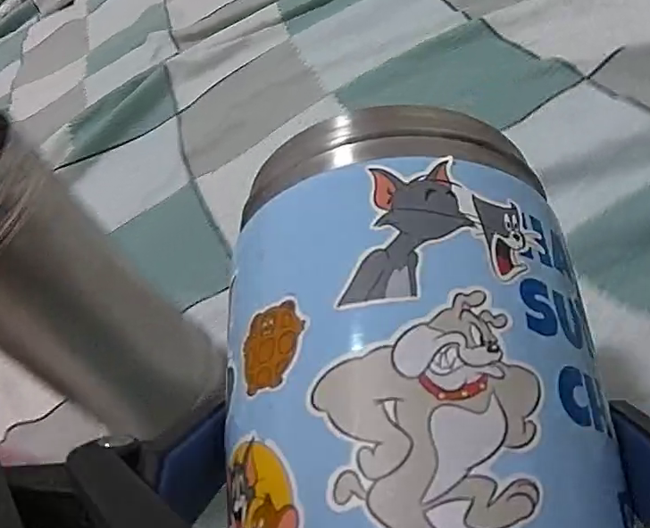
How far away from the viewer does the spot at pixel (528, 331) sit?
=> approximately 0.111 m
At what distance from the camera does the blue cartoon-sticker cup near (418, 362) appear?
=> approximately 0.105 m
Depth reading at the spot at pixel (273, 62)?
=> approximately 0.466 m
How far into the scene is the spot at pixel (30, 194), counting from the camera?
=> approximately 0.198 m
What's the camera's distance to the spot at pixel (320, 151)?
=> approximately 0.140 m
